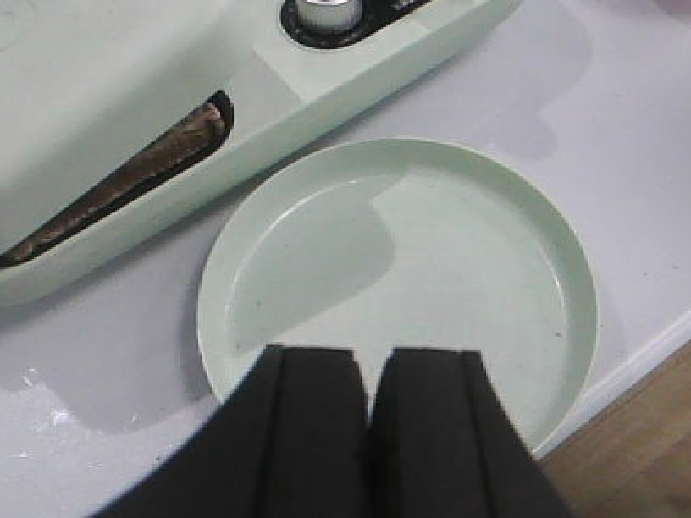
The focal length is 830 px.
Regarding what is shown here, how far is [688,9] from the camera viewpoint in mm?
489

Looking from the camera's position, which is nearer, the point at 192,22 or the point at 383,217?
the point at 192,22

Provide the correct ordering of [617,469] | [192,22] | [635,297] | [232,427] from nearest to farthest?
[232,427] < [192,22] < [635,297] < [617,469]

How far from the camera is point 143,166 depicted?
0.364m

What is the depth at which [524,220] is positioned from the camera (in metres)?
0.412

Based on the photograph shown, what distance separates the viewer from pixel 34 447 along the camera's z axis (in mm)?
381

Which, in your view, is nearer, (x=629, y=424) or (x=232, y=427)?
(x=232, y=427)

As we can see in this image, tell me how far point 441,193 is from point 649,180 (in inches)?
4.36

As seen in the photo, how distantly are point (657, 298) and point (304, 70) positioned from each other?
20.4 cm

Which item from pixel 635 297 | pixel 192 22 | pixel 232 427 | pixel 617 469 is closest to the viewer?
pixel 232 427

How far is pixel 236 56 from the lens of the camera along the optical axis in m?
0.343

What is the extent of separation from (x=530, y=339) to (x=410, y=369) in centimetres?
28.8

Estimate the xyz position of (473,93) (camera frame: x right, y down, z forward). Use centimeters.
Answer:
(7.3, -9.4, 46.6)

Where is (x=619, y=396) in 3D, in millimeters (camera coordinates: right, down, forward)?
(125, 63, 380)

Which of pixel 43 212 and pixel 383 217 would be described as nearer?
pixel 43 212

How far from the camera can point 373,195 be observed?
427mm

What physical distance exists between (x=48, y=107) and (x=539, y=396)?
0.238 meters

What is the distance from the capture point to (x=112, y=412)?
0.386m

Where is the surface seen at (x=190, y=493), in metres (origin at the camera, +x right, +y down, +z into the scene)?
(-0.015, 0.022, 0.081)

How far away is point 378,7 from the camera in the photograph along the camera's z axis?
16.39 inches

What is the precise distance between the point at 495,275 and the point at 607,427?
853 millimetres

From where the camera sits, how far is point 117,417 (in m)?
0.384
